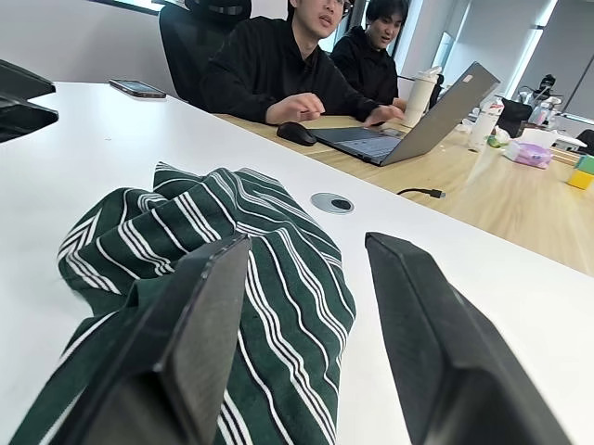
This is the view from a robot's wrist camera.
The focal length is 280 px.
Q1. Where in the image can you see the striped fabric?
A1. x=278, y=279

